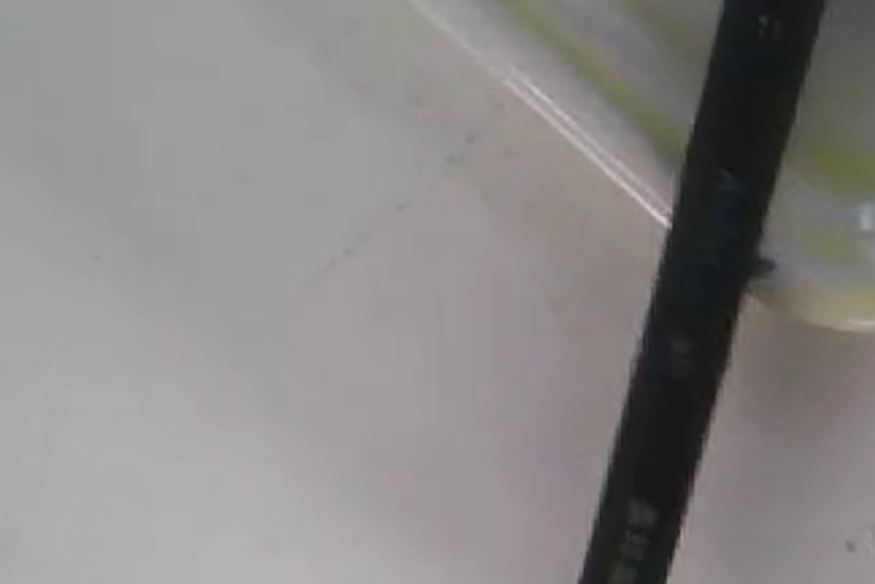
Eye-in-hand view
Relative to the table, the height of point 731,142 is 2 cm.
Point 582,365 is 0 cm above the table.
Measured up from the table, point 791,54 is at 2 cm.
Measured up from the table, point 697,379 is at 2 cm.
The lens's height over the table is 18 cm.
